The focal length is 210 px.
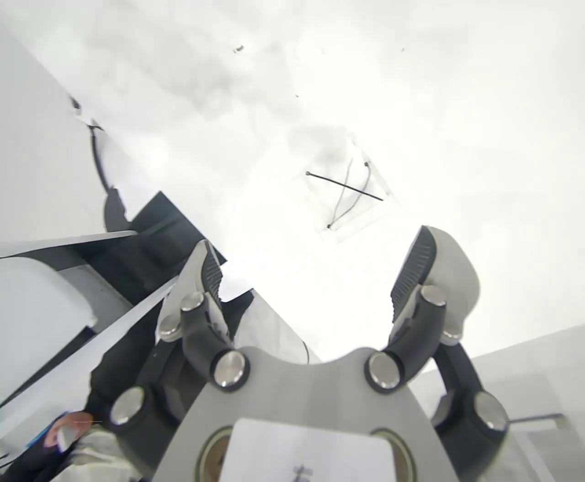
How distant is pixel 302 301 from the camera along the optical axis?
0.324 meters

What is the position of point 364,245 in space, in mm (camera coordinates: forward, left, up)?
(274, -73, -28)

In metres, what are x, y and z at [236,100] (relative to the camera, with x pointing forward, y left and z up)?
(0.236, 0.085, 0.146)

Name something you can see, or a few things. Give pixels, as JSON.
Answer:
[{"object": "clear sheet", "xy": [363, 216]}]

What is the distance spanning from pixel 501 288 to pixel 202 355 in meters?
0.346

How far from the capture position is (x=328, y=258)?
290 mm

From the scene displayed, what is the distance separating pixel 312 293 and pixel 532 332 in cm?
30.5

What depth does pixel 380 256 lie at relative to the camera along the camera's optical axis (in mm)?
276

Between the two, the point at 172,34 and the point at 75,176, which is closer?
the point at 172,34

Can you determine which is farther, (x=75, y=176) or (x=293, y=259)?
(x=75, y=176)

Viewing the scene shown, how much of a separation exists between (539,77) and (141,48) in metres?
0.412

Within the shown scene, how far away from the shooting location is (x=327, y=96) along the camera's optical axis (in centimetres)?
22.0

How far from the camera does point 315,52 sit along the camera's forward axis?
0.208 meters

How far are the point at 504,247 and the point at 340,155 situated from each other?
0.738 ft

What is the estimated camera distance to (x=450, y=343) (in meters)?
0.068

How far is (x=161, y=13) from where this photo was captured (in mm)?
218

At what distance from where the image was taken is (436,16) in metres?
0.183

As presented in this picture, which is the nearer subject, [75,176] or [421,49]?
[421,49]
